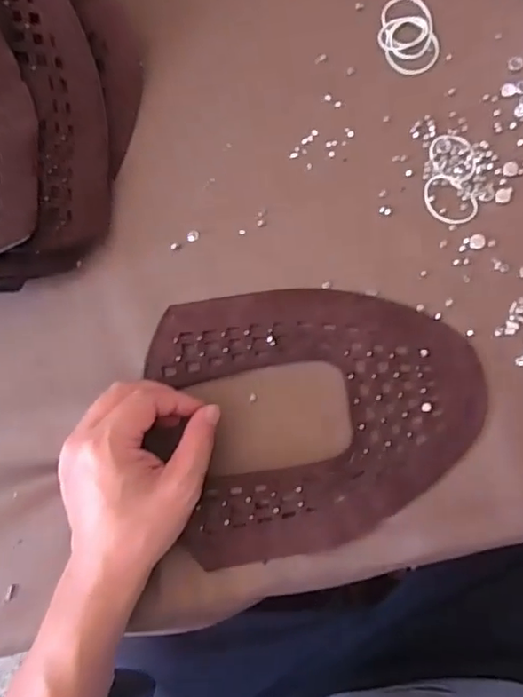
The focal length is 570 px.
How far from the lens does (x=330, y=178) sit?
466mm

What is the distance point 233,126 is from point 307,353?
0.654ft

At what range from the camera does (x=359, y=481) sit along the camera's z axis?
1.306 ft

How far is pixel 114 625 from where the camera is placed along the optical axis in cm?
35.3

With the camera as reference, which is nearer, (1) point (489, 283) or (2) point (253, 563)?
(2) point (253, 563)

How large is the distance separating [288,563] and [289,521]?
3.2 cm

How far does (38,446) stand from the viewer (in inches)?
17.04

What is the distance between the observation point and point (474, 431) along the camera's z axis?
0.406 metres

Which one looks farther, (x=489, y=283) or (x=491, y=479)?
(x=489, y=283)

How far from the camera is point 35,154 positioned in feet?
1.458

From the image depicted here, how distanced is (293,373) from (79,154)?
0.777 ft

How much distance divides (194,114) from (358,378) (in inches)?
9.99

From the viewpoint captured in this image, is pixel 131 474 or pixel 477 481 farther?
pixel 477 481

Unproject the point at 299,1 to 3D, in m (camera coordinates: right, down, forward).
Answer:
(0.032, -0.286, 0.499)

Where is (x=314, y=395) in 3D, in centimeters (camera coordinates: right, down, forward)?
(4.0, 3.6, 42.0)

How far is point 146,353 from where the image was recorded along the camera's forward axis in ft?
1.429

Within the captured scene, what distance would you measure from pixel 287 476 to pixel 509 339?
7.55 inches

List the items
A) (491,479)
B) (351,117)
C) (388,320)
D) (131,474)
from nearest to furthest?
(131,474) < (491,479) < (388,320) < (351,117)

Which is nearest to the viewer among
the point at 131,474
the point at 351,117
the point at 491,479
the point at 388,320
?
the point at 131,474

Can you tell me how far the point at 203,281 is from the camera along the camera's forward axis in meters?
0.452

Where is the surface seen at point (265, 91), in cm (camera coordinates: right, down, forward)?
(0.4, -20.7, 48.5)

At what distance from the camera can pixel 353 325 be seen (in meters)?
0.432

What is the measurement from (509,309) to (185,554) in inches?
11.62
